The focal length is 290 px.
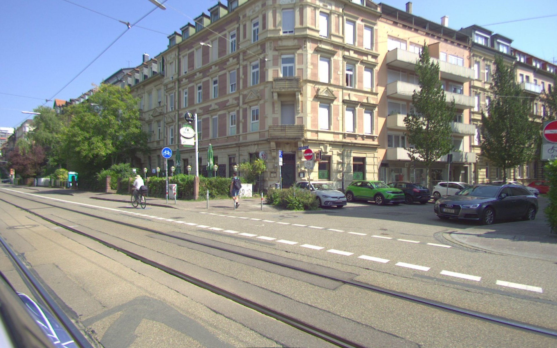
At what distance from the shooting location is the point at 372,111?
82.7 feet

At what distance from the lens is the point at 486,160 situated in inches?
1281

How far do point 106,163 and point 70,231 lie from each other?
2756 centimetres

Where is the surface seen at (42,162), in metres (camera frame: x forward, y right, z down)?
(61.28, -49.03, -2.12)

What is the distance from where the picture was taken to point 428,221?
10.9 meters

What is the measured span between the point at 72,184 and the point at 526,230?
44.3 meters

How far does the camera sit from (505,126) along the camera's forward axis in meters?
24.7

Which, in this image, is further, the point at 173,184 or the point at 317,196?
the point at 173,184

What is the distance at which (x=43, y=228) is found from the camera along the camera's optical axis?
8.77 m

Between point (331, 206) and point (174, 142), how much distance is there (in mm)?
22063

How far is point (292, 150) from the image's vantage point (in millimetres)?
21984

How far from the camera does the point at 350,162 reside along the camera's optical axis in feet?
78.0

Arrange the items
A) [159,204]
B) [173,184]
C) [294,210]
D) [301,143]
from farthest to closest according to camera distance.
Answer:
1. [301,143]
2. [173,184]
3. [159,204]
4. [294,210]

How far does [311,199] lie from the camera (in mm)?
14230

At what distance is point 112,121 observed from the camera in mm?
28971

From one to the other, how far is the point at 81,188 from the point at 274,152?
27034mm

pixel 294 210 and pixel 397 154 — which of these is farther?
pixel 397 154

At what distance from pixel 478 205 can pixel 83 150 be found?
32.3 metres

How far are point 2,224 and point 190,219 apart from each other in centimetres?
604

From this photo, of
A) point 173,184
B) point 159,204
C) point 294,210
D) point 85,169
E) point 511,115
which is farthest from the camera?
point 85,169

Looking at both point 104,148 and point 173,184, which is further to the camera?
point 104,148

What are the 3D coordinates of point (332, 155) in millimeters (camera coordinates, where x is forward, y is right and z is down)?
(22872, 4604, -1340)

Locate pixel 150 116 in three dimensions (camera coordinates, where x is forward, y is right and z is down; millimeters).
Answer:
(36087, -15447, -6881)
